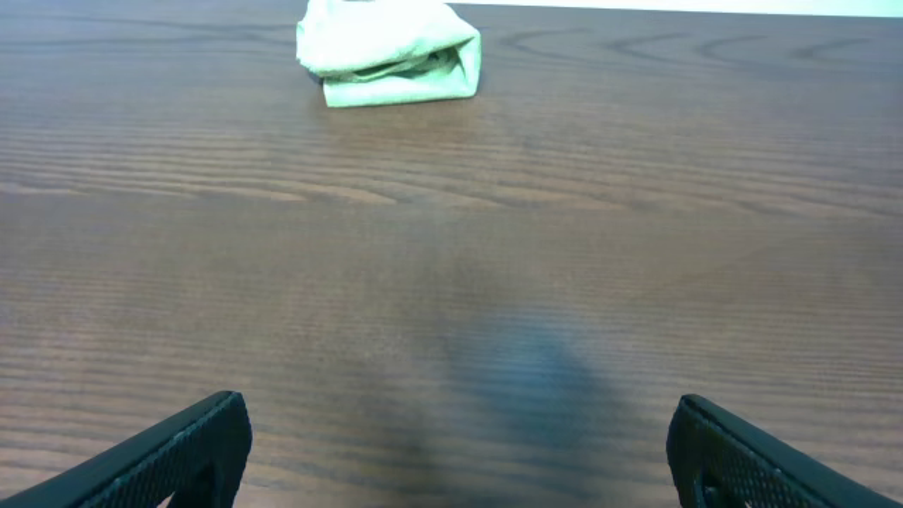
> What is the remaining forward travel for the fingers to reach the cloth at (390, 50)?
Along where the gripper points, the separation between its tips and the cloth at (390, 50) is 12.7 inches.
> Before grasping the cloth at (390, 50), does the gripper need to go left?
yep
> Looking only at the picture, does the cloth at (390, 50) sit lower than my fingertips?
Nope.
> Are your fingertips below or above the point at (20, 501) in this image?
The fingertips appear above the point at (20, 501) in the image.
